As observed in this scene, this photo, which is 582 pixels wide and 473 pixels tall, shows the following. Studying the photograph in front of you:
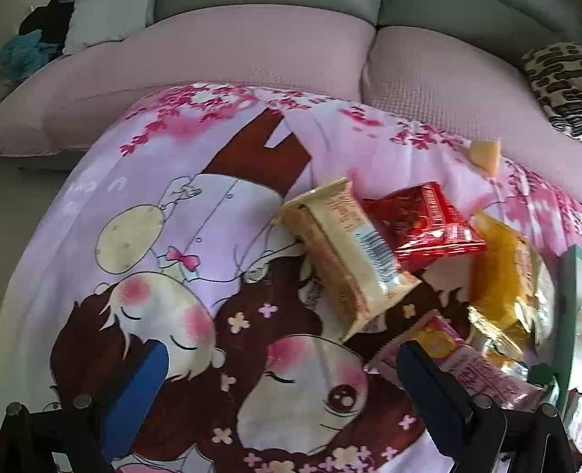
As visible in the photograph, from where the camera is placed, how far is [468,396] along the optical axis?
0.206 feet

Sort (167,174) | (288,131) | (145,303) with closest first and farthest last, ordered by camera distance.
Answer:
(145,303) < (167,174) < (288,131)

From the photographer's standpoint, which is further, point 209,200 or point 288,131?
point 288,131

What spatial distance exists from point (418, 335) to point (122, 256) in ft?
0.709

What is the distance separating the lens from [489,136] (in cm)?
29.6

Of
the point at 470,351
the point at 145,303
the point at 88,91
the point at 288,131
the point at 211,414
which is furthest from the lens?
the point at 88,91

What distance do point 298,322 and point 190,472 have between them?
12.7 cm

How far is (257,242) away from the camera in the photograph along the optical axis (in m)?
0.195

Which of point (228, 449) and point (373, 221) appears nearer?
point (228, 449)

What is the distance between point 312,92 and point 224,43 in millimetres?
245

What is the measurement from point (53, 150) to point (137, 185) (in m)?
0.675

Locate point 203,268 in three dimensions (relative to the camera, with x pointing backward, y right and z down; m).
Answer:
(-0.185, -0.060, 0.022)

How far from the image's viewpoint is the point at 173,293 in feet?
0.578

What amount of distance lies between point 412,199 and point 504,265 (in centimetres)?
8.1

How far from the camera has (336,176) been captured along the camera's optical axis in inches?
8.96

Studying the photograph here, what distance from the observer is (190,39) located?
463mm

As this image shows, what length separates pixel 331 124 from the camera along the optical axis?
269 millimetres

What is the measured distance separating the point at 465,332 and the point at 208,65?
0.496 metres

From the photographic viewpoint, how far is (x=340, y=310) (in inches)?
6.53

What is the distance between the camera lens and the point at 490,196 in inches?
9.13

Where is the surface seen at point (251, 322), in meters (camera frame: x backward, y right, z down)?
(-0.173, -0.026, 0.056)

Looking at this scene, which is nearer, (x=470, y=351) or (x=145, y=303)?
(x=470, y=351)

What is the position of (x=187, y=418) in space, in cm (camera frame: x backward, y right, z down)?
(-14.0, -6.6, 11.5)
